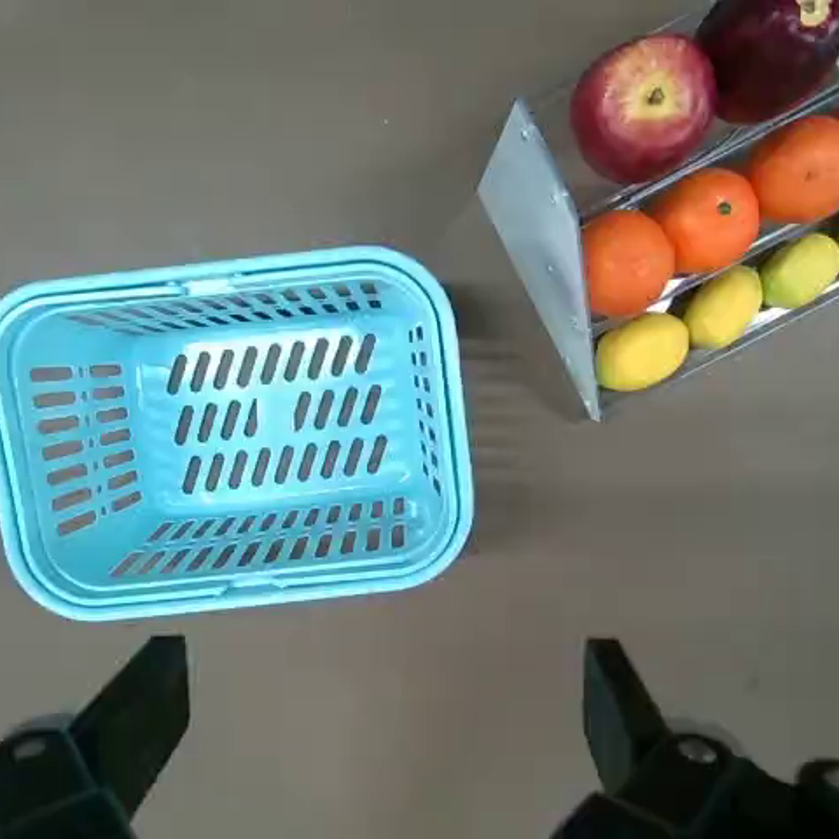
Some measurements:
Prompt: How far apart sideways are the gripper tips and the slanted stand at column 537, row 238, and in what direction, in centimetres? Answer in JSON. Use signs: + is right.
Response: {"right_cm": 8.4}

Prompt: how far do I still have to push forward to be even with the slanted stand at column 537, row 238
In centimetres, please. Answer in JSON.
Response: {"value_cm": 36.6}

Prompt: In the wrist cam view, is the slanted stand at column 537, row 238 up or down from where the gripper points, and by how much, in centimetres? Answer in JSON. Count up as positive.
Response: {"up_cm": 14.6}

